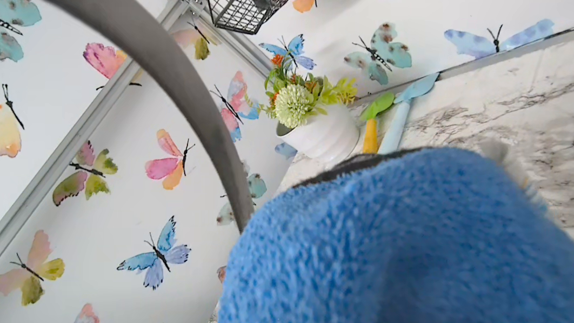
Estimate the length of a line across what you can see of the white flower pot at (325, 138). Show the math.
Actual span ≈ 10.7 cm
Opposite edges: (302, 153), (353, 120)
Apparent span = √((353 - 302)² + (153 - 120)²) = 61 px
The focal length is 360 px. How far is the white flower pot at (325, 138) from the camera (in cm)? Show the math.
Distance from the camera = focal length × actual span / apparent span = 360 × 10.7 / 61 = 63.1 cm
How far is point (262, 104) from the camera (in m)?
0.881
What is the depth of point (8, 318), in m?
0.636
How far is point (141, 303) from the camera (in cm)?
74.0
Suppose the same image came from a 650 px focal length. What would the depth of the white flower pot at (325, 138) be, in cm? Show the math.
Distance from the camera = focal length × actual span / apparent span = 650 × 10.7 / 61 = 114.0 cm
